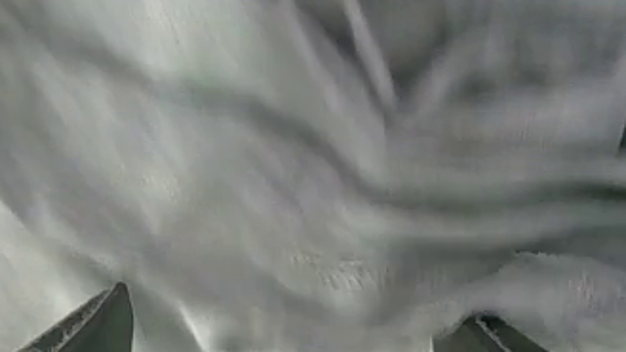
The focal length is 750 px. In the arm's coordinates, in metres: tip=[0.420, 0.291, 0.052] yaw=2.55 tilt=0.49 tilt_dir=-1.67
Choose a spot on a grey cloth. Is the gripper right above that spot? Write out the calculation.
Grey cloth: at (358, 50)
Where the gripper would land: (299, 267)
Offset right in the image ≈ 0.010 m
Offset up in the image ≈ 0.048 m
Image right, in the arm's axes = (cos(yaw), sin(yaw)) = (cos(2.55), sin(2.55)) = (-0.830, 0.558)
Image up, in the arm's axes = (-sin(yaw), cos(yaw)) = (-0.558, -0.830)
Move = offset right × image right + offset up × image up = 0.010 × (-0.830, 0.558) + 0.048 × (-0.558, -0.830) = (-0.035, -0.034) m
New position = tip + move = (0.420, 0.291) + (-0.035, -0.034) = (0.385, 0.257) m
Length of the move = √((-0.035)² + (-0.034)²) = 0.049 m
Lined up (within 0.02 m)? 0.049 ≥ 0.02, so no
